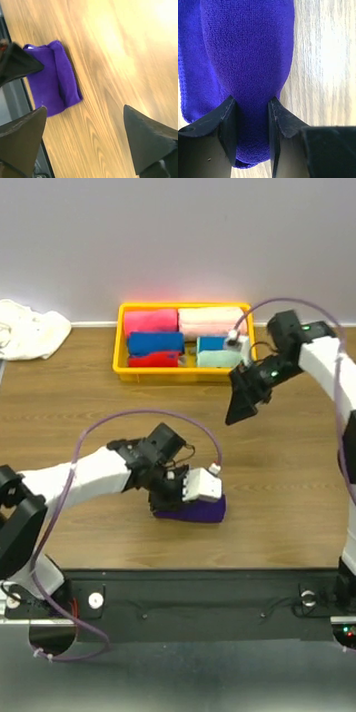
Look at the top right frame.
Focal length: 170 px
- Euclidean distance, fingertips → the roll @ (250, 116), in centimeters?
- 3.4 cm.
